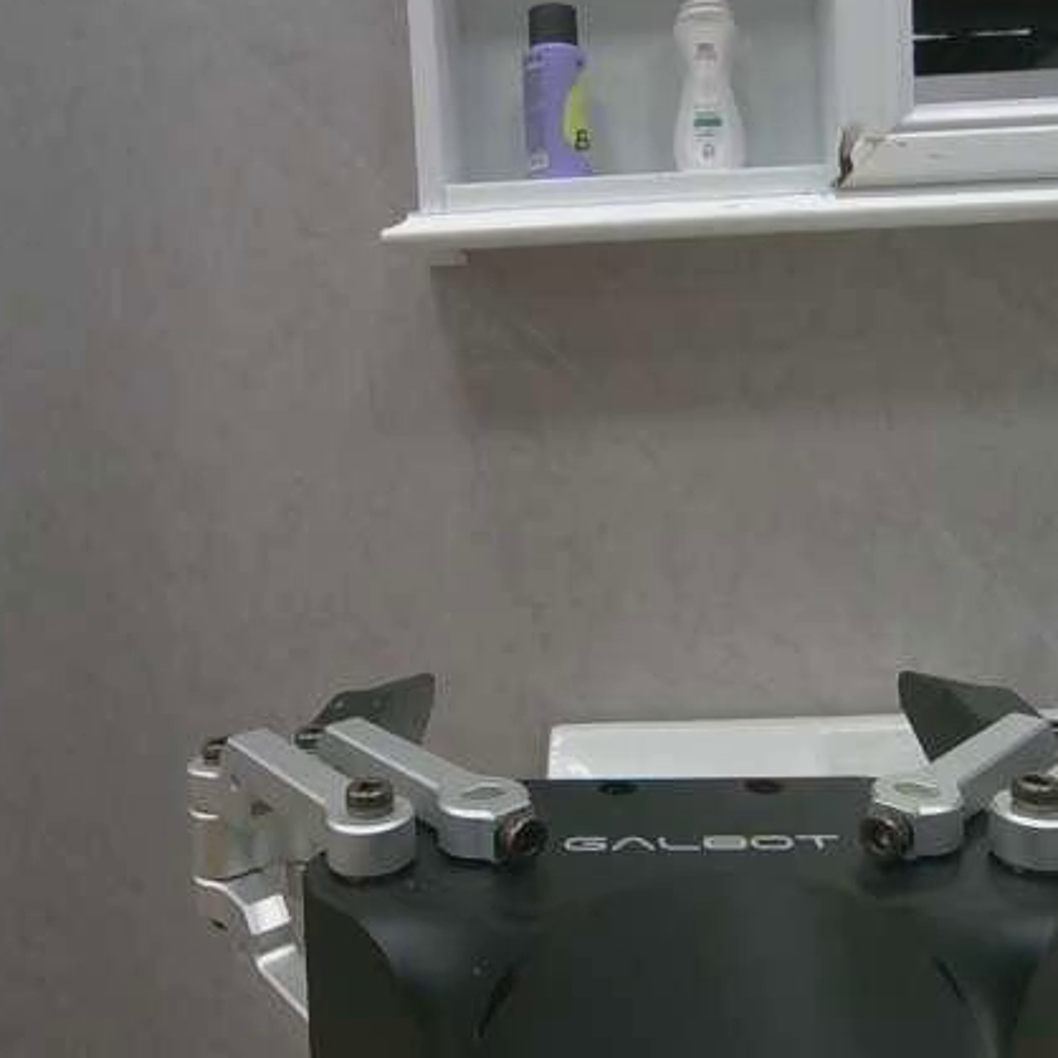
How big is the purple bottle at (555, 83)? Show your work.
True size ≈ 11.5 cm
Endpoints: (552, 3), (559, 175)
Apparent size = sqrt((559 - 552)^2 + (175 - 3)^2) = 172 px
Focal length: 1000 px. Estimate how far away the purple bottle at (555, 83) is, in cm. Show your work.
Distance = focal length * true size / apparent size = 1000 * 11.5 / 172 = 66.9 cm
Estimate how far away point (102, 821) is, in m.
0.847
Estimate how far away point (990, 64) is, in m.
0.721
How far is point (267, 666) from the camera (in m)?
0.819
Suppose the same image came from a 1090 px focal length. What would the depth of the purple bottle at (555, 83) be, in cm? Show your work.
Distance = focal length * true size / apparent size = 1090 * 11.5 / 172 = 72.9 cm
